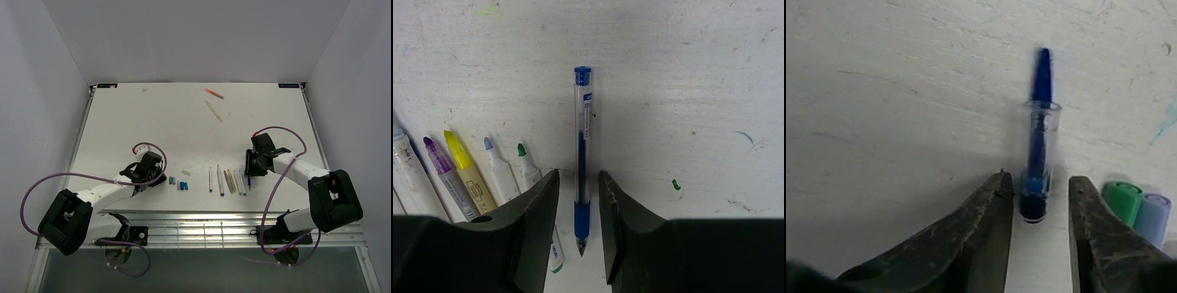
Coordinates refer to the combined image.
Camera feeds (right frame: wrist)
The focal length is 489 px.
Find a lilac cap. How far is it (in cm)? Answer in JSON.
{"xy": [1152, 216], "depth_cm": 16.5}
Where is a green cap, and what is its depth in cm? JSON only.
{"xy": [1121, 199], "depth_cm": 16.0}
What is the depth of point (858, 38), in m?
0.125
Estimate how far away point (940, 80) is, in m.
0.135
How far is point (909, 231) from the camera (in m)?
0.146
